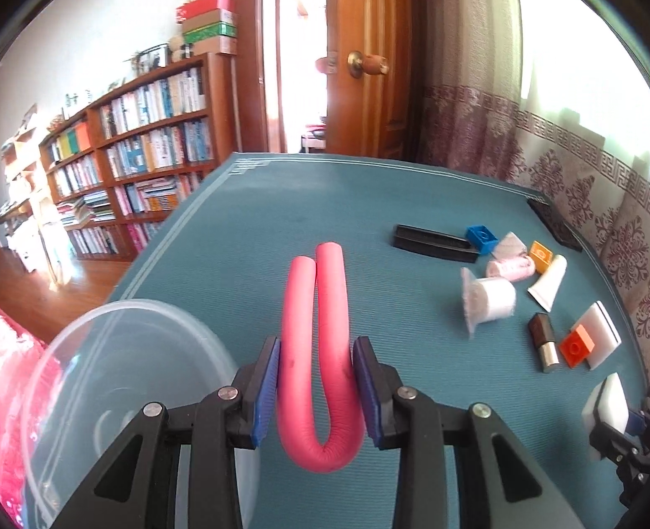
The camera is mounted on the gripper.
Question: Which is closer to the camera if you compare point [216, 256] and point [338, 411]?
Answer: point [338, 411]

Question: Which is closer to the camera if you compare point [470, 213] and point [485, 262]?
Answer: point [485, 262]

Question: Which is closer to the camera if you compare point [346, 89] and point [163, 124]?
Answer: point [346, 89]

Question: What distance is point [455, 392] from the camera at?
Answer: 156mm

